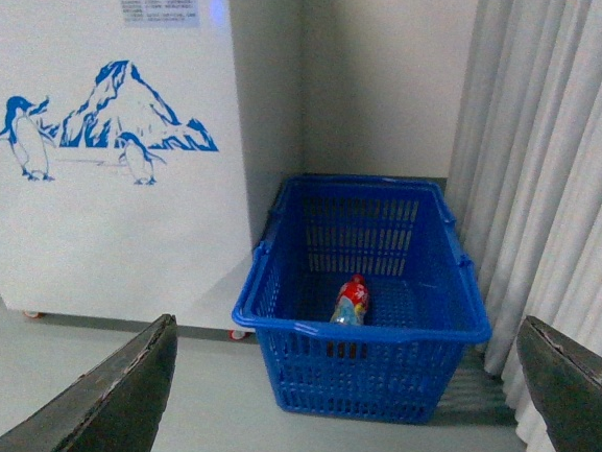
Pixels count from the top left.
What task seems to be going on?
picking an item from a bin
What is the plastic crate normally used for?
holding and carrying items
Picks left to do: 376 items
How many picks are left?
376 items
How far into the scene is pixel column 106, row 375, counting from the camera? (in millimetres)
77
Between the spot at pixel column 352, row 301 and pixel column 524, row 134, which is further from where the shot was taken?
spot at pixel column 352, row 301
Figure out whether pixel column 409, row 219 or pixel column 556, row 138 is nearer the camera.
pixel column 556, row 138
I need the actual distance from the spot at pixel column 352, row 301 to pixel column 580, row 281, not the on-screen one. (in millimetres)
417
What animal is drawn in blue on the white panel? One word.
penguin
